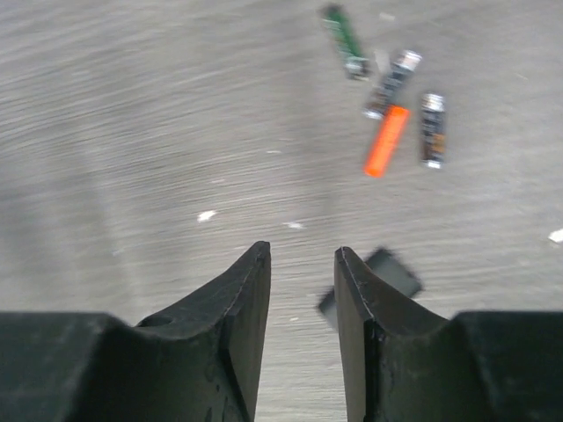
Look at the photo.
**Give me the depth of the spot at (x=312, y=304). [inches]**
Around 10.5 in

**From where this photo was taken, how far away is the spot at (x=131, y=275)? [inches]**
Around 12.0 in

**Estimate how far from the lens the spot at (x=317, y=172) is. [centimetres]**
Around 24.4 cm

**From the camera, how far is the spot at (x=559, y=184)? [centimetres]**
Around 20.5 cm

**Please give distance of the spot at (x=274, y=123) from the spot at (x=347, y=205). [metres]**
Around 0.071 m

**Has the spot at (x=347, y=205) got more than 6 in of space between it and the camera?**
Yes

